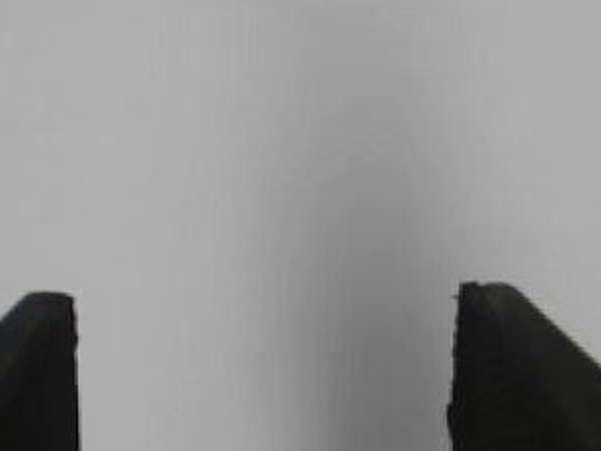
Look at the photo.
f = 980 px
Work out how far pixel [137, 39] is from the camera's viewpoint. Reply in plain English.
Along the camera's viewing axis, pixel [137, 39] is 42.0 centimetres out.

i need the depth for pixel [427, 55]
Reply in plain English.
Seen from the camera, pixel [427, 55] lies at a depth of 41.9 centimetres.

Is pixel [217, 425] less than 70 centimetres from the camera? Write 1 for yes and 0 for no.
1

